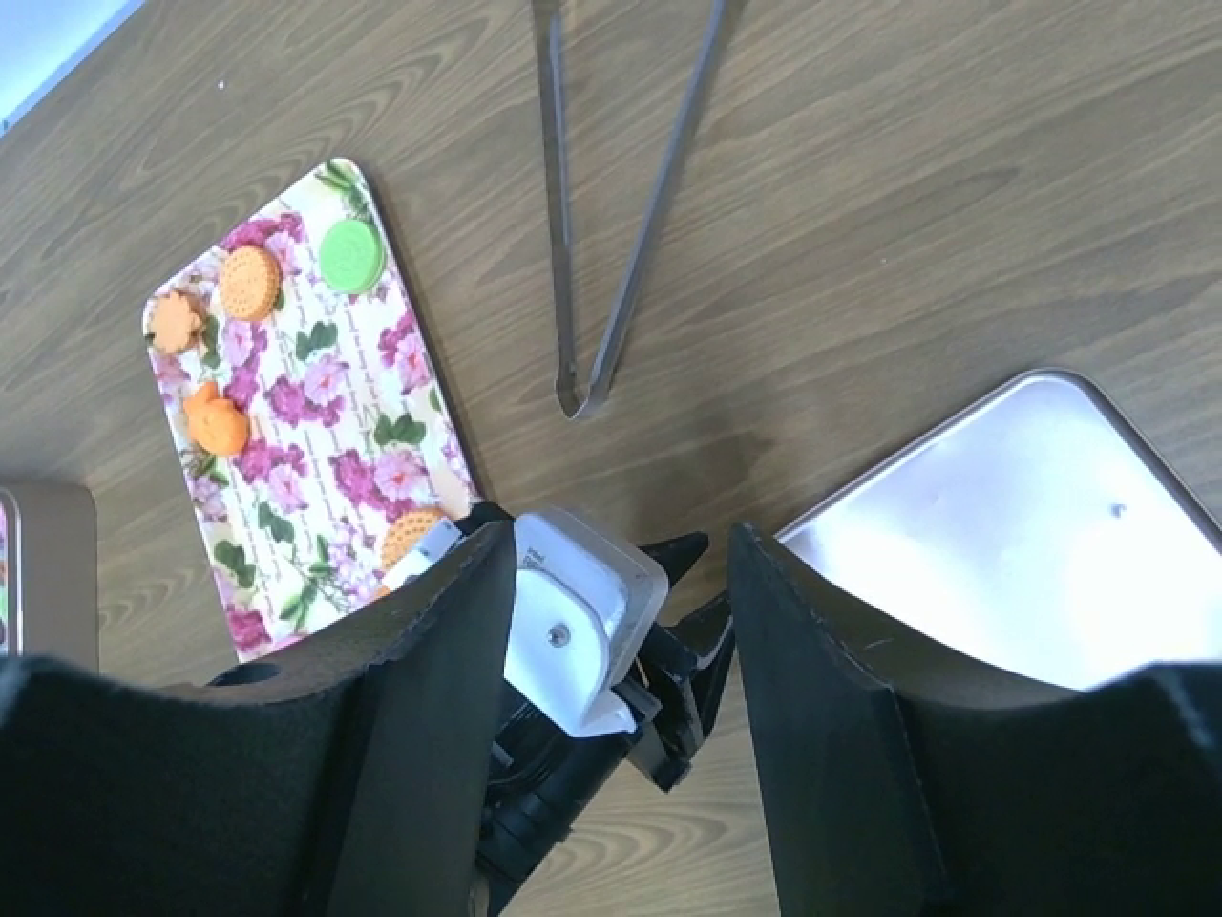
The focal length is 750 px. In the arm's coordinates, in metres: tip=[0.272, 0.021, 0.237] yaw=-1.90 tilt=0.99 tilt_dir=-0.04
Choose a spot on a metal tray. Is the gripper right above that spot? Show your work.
Metal tray: at (1033, 535)
Going straight down, the gripper lands at: (811, 518)
Error right in the image ≈ 0.093 m
Error up in the image ≈ -0.007 m
Image right, in the arm's axes = (cos(yaw), sin(yaw)) = (cos(-1.90), sin(-1.90)) = (-0.323, -0.946)
Image up, in the arm's axes = (-sin(yaw), cos(yaw)) = (0.946, -0.323)
Move = error right × image right + error up × image up = 0.093 × (-0.323, -0.946) + (-0.007) × (0.946, -0.323) = (-0.037, -0.086) m
Goal = tip + move = (0.272, 0.021) + (-0.037, -0.086) = (0.235, -0.065) m
Length of the move = √((-0.037)² + (-0.086)²) = 0.094 m
Lined up (within 0.02 m)? 0.094 ≥ 0.02, so no
